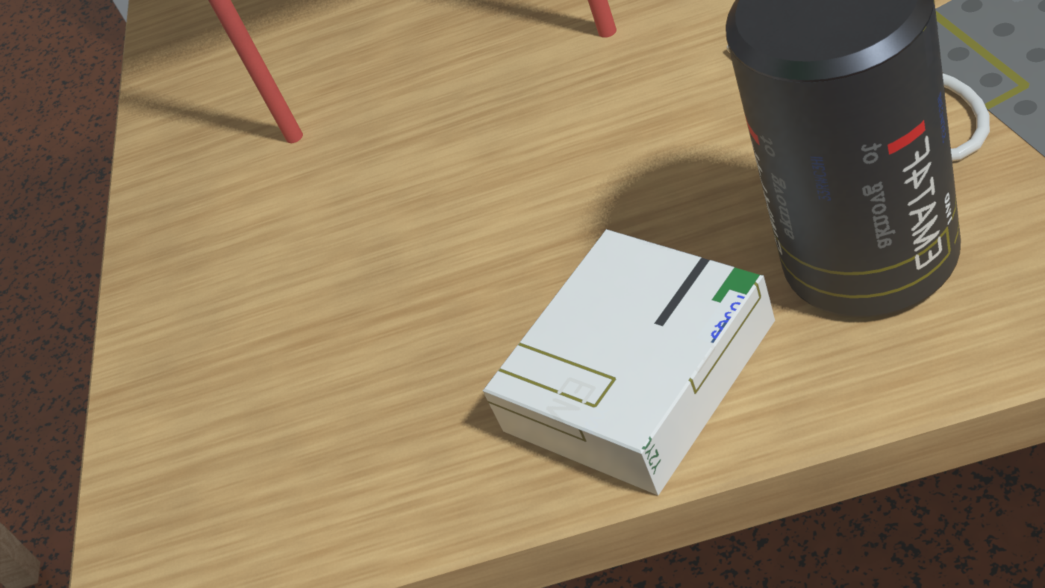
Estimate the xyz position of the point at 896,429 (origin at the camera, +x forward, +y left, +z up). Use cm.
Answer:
(49.1, -12.8, -4.6)

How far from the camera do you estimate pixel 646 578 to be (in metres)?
1.570

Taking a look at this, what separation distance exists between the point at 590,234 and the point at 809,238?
4.73 inches

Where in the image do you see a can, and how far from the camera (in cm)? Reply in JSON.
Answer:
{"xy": [850, 147], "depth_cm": 46.1}

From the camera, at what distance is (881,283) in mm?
508

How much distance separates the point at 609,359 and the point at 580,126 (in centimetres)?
16.4

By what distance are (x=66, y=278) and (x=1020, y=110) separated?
1883 mm

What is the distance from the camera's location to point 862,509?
1.549m

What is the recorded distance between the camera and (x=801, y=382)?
516mm

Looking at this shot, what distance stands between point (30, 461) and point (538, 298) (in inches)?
61.75

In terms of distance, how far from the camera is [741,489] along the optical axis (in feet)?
1.635

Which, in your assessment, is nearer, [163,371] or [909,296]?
[909,296]

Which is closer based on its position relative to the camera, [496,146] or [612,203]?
[612,203]

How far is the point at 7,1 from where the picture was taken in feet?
9.442

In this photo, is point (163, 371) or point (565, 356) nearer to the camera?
point (565, 356)

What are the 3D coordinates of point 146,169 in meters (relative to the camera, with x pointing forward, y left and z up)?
(0.721, 0.188, 0.062)

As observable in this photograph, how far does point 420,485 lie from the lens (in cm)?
53.6

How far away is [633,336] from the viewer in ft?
1.699
